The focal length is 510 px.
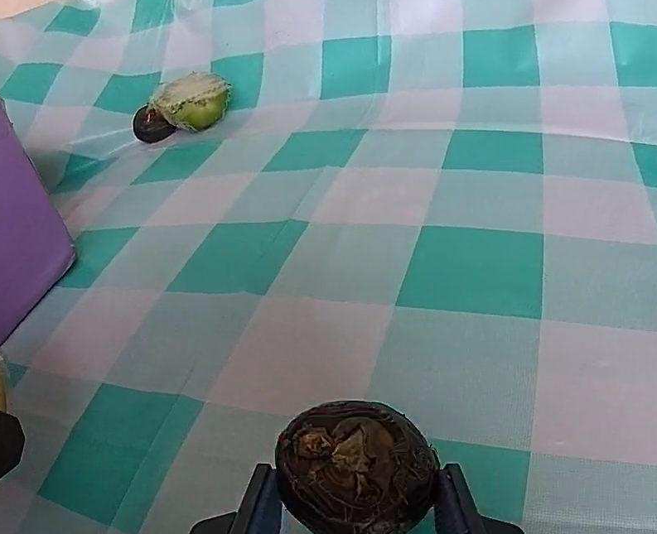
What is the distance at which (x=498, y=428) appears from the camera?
145mm

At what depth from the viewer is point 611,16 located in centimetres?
30.0

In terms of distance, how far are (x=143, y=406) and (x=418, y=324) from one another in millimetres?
110

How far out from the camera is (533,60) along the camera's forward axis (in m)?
0.330

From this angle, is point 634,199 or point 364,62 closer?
point 634,199

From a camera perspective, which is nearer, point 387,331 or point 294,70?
point 387,331

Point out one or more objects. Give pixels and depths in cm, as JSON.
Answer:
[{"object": "dark brown wrinkled fruit", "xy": [355, 473], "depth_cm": 10.1}]

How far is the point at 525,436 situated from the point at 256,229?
172mm

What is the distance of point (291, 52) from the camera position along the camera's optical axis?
1.356ft

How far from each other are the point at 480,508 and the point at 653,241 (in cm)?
15.2

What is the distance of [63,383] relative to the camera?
0.204 metres

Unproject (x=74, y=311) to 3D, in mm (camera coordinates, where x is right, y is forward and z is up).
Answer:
(-134, 247, -19)

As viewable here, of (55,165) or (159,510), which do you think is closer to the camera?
(159,510)

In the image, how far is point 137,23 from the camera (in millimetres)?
478

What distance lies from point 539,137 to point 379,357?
0.194 m

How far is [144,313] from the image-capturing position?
230 millimetres

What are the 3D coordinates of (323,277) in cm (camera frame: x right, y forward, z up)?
(-0.2, 22.0, -0.5)

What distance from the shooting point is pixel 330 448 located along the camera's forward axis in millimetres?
106
